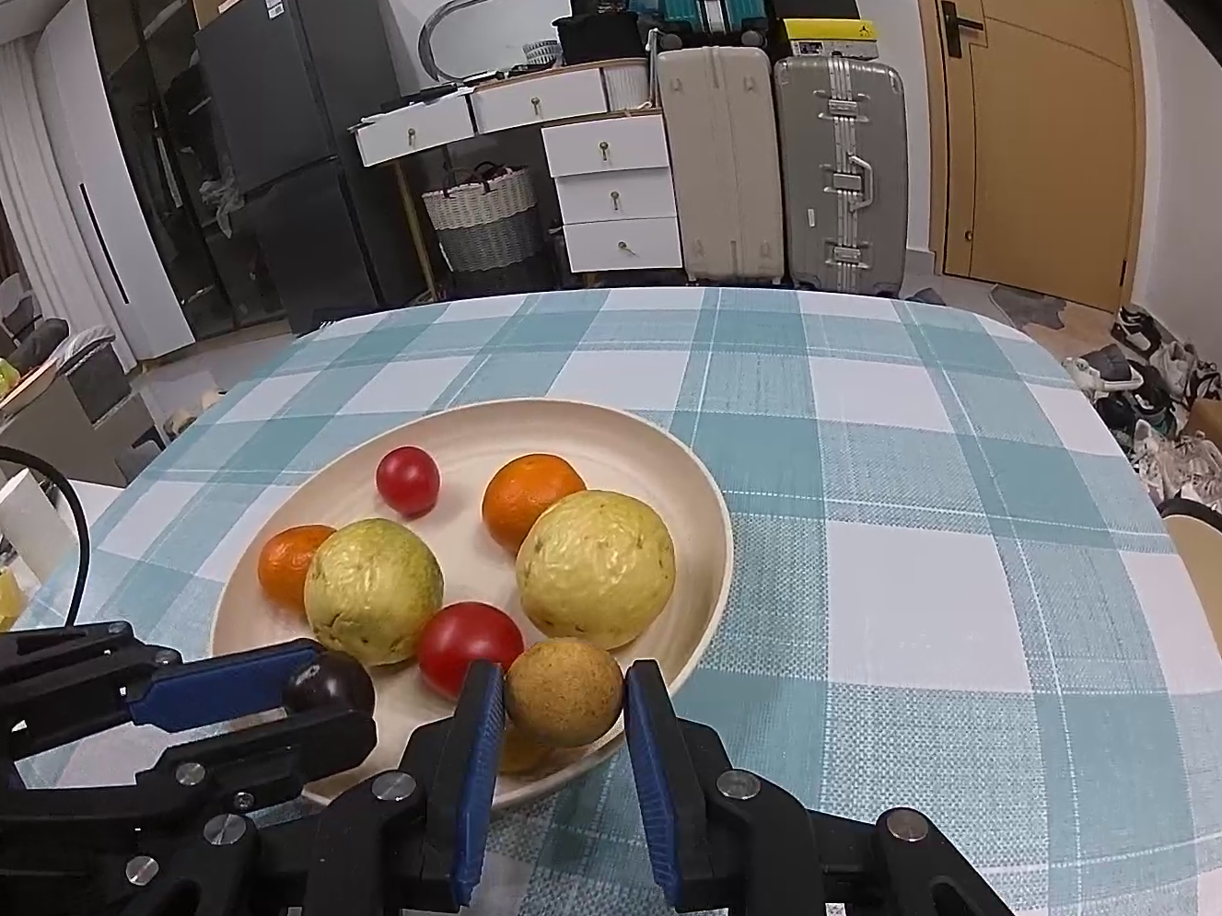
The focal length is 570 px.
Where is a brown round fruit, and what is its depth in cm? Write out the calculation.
Pixel: (564, 690)
Edges: (564, 638), (564, 749)
Size in the image = 749 - 638 = 111 px
Real size: about 2.5 cm
Depth = focal length * real size / size in the image = 570 * 2.5 / 111 = 12.8 cm
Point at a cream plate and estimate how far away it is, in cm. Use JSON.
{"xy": [628, 449], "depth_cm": 24.8}
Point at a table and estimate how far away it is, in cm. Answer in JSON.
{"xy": [950, 476], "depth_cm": 22.4}
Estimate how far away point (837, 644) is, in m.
0.177
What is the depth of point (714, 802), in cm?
7.6
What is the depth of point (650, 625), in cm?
19.2
